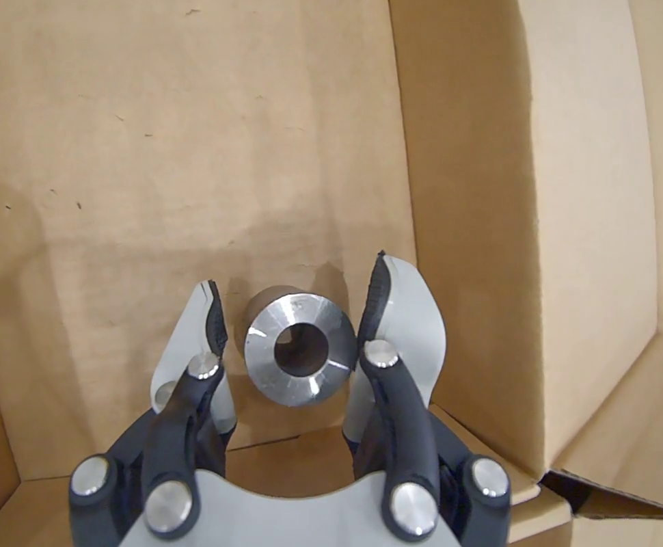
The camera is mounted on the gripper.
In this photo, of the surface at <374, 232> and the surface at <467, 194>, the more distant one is the surface at <374, 232>.
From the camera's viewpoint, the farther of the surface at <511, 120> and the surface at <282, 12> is the surface at <282, 12>.
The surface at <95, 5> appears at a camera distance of 5 inches.
